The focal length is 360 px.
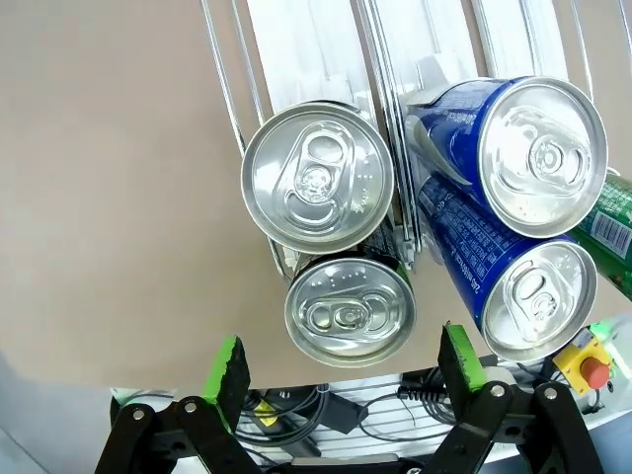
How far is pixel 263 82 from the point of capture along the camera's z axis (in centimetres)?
22.3

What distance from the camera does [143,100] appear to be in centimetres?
23.1

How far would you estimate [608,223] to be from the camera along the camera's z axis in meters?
0.126

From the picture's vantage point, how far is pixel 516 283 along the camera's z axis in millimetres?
109

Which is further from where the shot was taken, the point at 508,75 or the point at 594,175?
the point at 508,75

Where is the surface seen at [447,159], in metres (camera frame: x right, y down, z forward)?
(0.052, -0.032, 0.130)

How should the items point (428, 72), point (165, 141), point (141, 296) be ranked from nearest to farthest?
point (428, 72)
point (165, 141)
point (141, 296)

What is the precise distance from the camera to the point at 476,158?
0.319 ft

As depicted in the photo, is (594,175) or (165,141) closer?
(594,175)

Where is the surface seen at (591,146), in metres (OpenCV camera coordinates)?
(0.092, -0.031, 0.091)

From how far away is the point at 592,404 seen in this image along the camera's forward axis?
18.79 inches

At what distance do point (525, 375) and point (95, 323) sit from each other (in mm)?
596

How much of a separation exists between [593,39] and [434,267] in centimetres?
23.1

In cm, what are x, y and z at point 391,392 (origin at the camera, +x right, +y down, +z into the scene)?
(11.6, 22.9, 50.2)

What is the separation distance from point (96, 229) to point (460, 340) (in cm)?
29.4

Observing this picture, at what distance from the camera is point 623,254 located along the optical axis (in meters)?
0.113

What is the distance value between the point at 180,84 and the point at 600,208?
270 mm

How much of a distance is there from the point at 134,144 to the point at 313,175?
0.640ft

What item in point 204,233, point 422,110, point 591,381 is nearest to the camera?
point 422,110

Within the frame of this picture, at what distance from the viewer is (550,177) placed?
0.310 feet

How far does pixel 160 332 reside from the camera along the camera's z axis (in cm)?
31.0

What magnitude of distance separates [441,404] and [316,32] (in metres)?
0.498

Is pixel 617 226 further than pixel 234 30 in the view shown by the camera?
No
